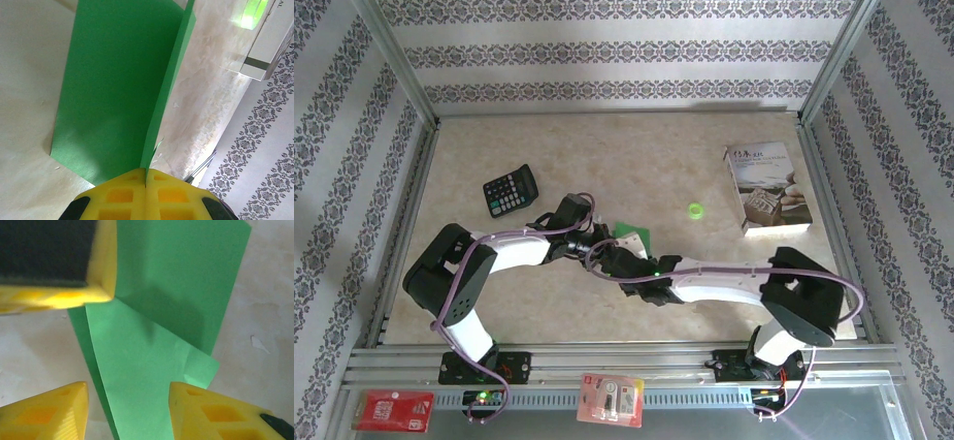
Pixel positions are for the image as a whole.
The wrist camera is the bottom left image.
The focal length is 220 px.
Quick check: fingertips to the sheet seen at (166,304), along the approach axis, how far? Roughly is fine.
0.06 m
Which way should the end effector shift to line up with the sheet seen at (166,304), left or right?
Right
